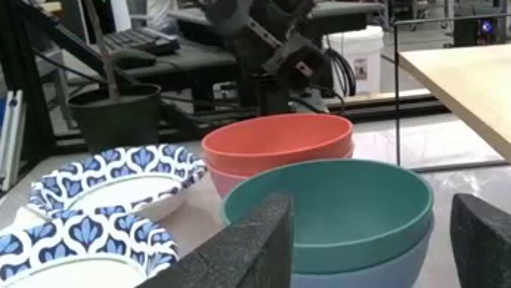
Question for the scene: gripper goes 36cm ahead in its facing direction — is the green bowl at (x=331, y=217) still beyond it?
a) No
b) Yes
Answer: a
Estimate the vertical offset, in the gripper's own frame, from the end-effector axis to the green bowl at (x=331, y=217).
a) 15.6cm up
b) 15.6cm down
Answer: b
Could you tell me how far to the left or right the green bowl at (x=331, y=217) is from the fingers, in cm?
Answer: 0.4cm to the left
